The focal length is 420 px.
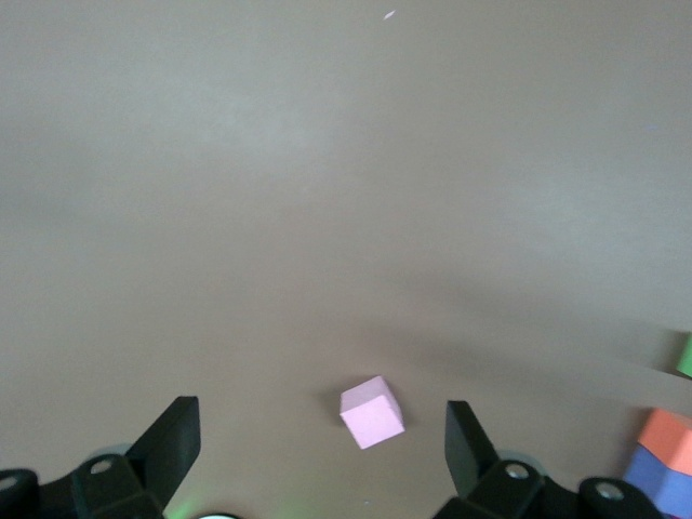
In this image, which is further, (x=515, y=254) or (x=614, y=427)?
(x=614, y=427)

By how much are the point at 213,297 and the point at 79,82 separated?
32.9 cm

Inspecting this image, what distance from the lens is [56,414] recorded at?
24.52 inches

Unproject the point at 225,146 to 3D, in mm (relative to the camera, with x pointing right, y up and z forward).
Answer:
(-163, 155, 550)

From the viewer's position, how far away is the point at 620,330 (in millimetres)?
584

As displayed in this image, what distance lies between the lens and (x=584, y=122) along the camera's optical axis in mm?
537

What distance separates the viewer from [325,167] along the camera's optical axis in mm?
552

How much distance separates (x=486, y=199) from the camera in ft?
1.824

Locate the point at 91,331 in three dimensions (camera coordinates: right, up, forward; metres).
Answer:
(-0.371, -0.097, 0.599)

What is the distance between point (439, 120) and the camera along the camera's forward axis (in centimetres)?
54.0

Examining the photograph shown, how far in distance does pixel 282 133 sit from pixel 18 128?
13.82 inches

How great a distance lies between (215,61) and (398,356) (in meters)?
0.463

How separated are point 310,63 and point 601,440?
2.204 feet

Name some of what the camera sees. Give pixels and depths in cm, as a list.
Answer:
- loose pink cube (373,411): 54.9 cm

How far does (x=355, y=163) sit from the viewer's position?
551 millimetres

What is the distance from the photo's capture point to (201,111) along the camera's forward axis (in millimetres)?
543

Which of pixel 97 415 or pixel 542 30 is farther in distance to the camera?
pixel 97 415
